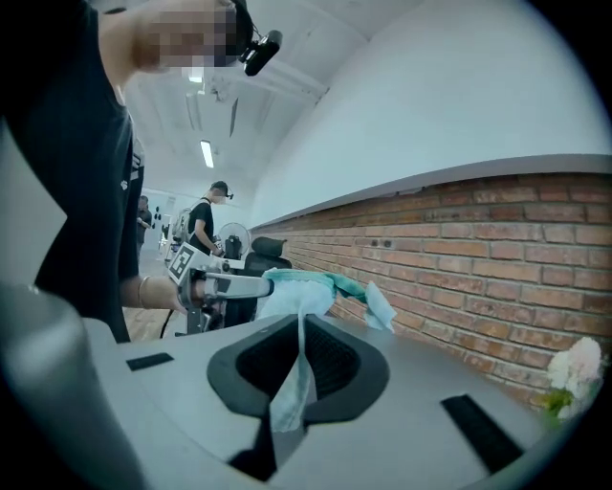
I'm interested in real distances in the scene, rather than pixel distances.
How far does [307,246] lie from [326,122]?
110.2 cm

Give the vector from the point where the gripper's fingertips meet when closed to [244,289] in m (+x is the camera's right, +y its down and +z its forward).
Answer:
(-0.076, 0.010, 0.078)

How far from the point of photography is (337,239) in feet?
3.04

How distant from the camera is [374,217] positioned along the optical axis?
2.275 feet

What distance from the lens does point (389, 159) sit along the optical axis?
0.49 meters

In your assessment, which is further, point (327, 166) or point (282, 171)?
point (282, 171)

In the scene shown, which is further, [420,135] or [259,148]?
[259,148]

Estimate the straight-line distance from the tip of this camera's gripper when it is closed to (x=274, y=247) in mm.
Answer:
1052

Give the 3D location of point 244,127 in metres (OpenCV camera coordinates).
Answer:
(-1.185, -2.249, 2.250)

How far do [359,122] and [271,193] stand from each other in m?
1.86

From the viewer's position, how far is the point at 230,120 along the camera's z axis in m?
1.82

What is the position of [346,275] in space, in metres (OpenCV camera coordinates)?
(0.235, 0.181, 0.800)

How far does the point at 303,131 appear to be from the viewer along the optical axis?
148.6cm

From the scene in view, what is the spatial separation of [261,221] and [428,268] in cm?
256.9

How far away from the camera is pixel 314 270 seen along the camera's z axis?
1.10 metres

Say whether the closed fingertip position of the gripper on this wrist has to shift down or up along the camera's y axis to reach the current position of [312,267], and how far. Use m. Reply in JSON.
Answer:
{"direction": "down", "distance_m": 0.136}

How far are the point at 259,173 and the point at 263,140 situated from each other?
59.90 inches

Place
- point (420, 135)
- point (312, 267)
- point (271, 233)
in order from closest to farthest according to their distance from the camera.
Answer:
1. point (420, 135)
2. point (312, 267)
3. point (271, 233)

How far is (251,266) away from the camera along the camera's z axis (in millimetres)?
1226

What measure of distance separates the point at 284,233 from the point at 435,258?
1591mm

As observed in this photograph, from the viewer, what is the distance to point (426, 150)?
35.7 cm

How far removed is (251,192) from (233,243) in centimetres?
174.0

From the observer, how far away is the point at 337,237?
3.044 ft

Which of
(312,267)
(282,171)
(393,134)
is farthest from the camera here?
(282,171)

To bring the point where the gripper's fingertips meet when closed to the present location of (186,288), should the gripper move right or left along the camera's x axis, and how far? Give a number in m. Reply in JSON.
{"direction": "left", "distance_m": 0.170}

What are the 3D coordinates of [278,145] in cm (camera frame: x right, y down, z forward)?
(-55.3, -202.4, 265.0)

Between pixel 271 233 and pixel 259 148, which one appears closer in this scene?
pixel 271 233
